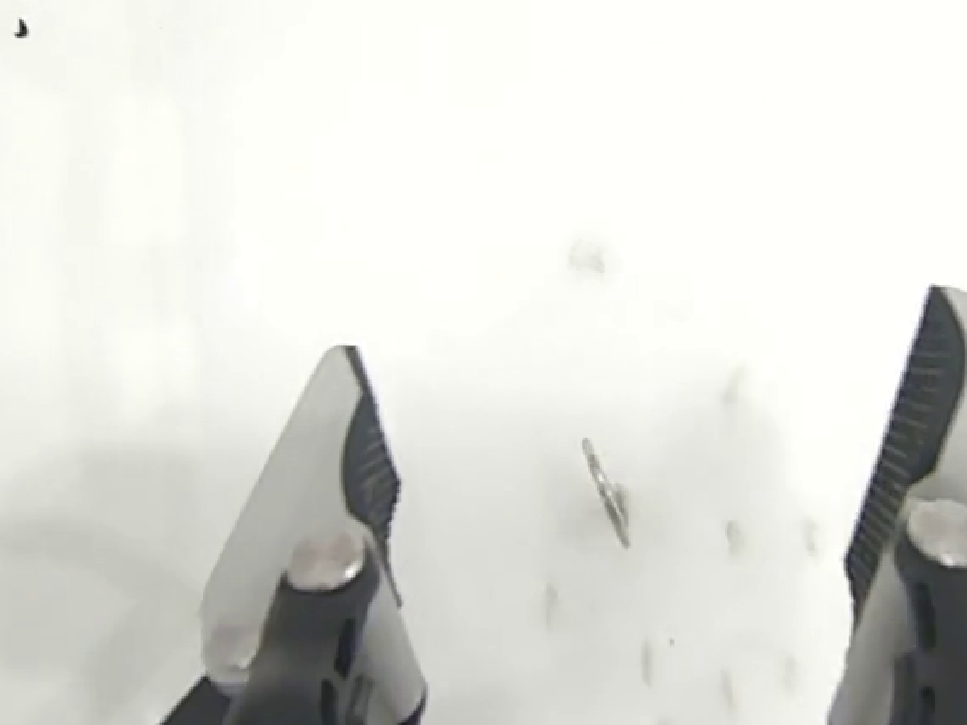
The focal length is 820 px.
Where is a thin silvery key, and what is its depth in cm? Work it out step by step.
Position in the image: (604, 492)
Edge pixels: (588, 439), (630, 538)
Span in pixels = sqrt((630 - 588)^2 + (538 - 439)^2) = 108 px
Actual span ≈ 2.1 cm
Distance from the camera = focal length * actual span / span in pixels = 820 * 2.1 / 108 = 15.9 cm
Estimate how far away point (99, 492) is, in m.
0.14
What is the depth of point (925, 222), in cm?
18.0
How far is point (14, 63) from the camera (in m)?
0.15
